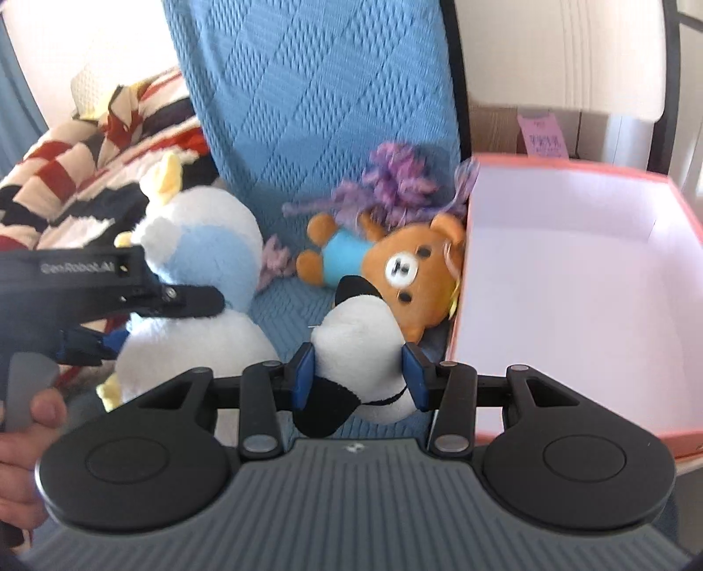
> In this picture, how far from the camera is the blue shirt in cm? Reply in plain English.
Measured from the camera, the blue shirt is 38.7 cm away.
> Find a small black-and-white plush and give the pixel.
(356, 334)
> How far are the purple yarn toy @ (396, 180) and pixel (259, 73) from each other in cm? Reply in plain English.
In the real scene, the purple yarn toy @ (396, 180) and pixel (259, 73) are separated by 21.3 cm, point to point.
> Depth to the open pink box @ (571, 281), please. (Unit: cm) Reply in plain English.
The estimated depth of the open pink box @ (571, 281) from the camera is 33.9 cm.
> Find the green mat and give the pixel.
I don't see any green mat in this image.
